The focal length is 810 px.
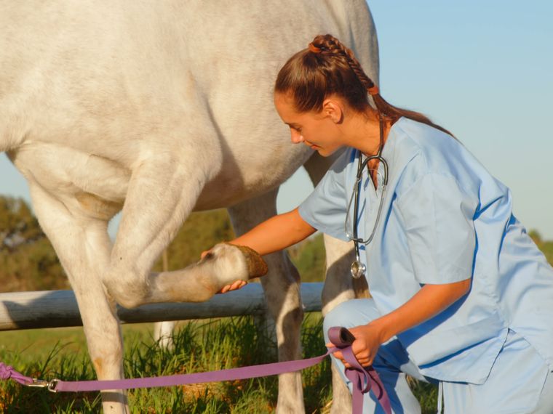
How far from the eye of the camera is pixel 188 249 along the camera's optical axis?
3843 centimetres

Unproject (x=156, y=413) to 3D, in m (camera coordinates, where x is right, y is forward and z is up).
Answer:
(-0.57, 3.87, -0.99)

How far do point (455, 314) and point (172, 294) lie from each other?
3.49ft

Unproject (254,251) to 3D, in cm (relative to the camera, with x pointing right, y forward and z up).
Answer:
(-9, 322, -18)

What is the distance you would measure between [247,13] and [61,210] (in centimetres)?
123

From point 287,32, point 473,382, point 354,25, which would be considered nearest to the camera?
point 473,382

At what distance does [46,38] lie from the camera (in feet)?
10.1

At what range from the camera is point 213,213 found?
37744mm

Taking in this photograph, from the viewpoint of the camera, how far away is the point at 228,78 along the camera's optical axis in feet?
11.7

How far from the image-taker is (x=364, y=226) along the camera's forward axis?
2.99m

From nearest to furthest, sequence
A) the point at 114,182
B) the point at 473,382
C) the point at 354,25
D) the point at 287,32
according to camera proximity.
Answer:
the point at 473,382 < the point at 114,182 < the point at 287,32 < the point at 354,25

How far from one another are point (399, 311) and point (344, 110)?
2.35 ft

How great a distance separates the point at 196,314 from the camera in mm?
4988

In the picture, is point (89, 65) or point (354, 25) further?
point (354, 25)

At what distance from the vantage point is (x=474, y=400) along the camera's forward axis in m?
2.76

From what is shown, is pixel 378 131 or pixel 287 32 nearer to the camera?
pixel 378 131

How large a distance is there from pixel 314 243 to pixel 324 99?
956 inches

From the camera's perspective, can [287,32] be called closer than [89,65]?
No

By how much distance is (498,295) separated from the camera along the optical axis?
2727mm

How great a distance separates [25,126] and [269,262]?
6.70 feet

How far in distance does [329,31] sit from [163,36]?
119cm

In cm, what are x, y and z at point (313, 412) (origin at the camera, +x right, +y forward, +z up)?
(21, 463, -117)

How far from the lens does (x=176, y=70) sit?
3.29m
